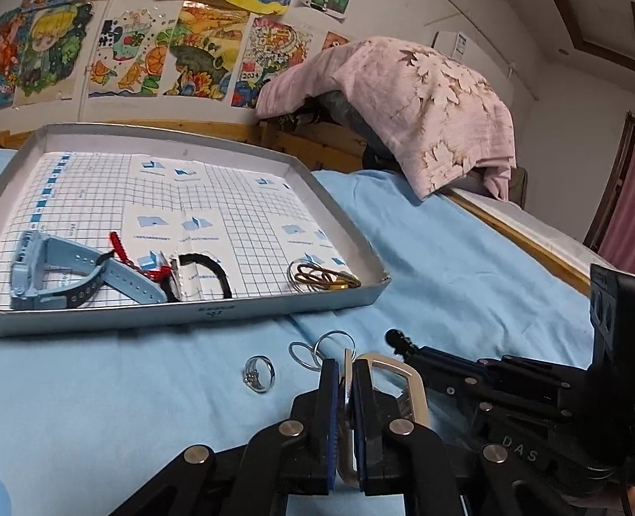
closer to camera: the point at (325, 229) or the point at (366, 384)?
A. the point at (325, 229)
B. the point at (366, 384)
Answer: B
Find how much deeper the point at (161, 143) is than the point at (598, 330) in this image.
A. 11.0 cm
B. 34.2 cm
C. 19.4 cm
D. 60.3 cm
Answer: C
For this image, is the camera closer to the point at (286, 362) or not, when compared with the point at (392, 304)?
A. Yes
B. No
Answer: A
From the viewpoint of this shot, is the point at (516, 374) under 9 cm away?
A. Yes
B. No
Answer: B
